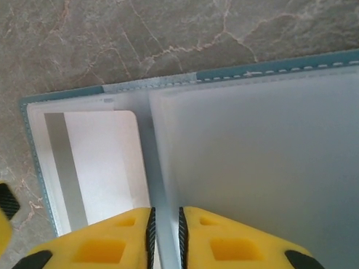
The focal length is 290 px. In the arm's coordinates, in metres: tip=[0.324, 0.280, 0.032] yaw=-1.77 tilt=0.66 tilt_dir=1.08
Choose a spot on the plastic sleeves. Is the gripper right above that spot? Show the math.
Plastic sleeves: at (265, 158)
Where the gripper would land: (174, 213)
Error right in the picture ~ 0.028 m
Error up in the picture ~ 0.027 m
Picture right, in the arm's axes = (cos(yaw), sin(yaw)) = (cos(-1.77), sin(-1.77)) = (-0.198, -0.980)
Picture up, in the arm's axes = (-sin(yaw), cos(yaw)) = (0.980, -0.198)
Move = error right * picture right + error up * picture up = 0.028 * (-0.198, -0.980) + 0.027 * (0.980, -0.198) = (0.021, -0.033) m
Goal = tip + move = (0.324, 0.280) + (0.021, -0.033) = (0.345, 0.247) m
Length of the move = sqrt(0.021**2 + (-0.033)**2) = 0.039 m
Lined up (within 0.02 m)? 0.039 >= 0.02, so no
